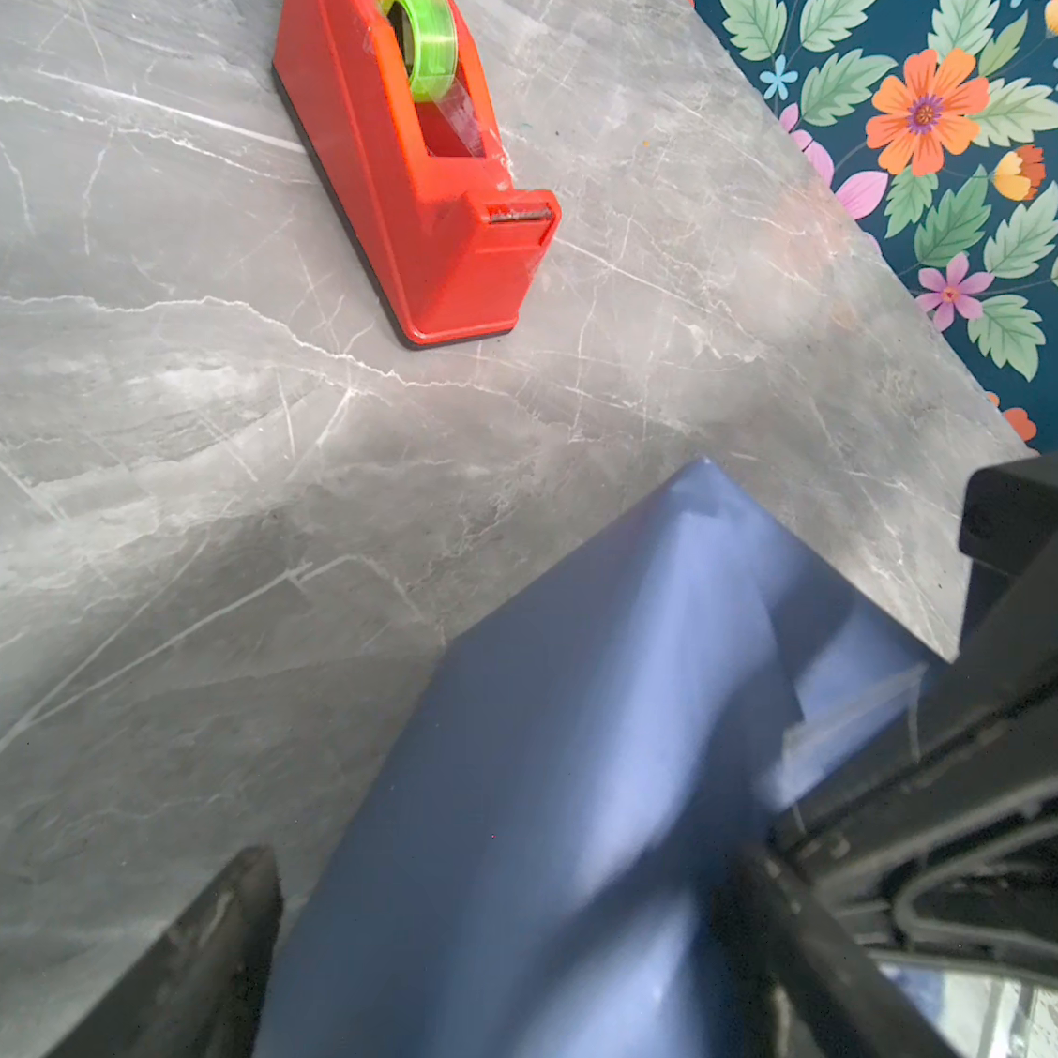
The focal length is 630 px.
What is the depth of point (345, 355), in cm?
25.9
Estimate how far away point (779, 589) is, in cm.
12.3
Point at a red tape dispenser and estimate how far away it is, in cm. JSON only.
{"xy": [377, 61], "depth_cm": 23.9}
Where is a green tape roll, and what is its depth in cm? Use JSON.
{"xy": [415, 7], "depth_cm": 24.2}
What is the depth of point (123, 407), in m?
0.212
